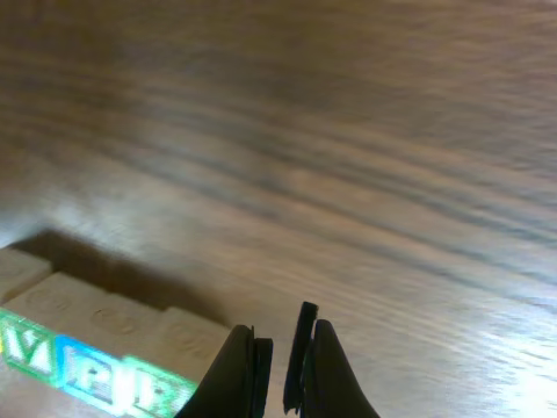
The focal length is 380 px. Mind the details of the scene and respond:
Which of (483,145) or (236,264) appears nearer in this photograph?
(483,145)

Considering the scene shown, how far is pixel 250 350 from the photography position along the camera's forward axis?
0.076 metres

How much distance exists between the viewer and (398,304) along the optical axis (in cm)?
12.7

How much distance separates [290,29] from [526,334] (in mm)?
115

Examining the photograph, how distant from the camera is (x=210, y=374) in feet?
0.211

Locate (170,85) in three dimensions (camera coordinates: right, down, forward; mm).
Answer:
(-36, -42, 124)

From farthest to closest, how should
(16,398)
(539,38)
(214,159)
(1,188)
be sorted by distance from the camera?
1. (16,398)
2. (1,188)
3. (214,159)
4. (539,38)

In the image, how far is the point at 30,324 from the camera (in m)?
0.139

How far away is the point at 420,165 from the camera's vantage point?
0.111 metres

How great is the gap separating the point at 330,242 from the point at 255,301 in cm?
3.9

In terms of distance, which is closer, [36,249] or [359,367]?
[359,367]

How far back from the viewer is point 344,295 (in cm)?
13.1

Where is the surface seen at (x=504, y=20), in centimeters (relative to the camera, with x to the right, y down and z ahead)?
(5.5, -4.6, 9.4)

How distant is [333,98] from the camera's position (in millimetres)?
111

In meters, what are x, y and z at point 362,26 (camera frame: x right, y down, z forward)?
(0.023, -0.049, 0.103)

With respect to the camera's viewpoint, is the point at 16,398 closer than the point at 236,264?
No

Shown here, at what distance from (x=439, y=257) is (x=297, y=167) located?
51 millimetres

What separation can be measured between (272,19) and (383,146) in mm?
49

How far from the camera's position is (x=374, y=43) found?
103 millimetres

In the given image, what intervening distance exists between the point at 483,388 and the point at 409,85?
0.101 m

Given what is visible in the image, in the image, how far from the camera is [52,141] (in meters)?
0.145

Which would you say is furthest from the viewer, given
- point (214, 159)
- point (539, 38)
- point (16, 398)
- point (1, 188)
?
point (16, 398)

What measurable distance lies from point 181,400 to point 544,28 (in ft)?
0.496
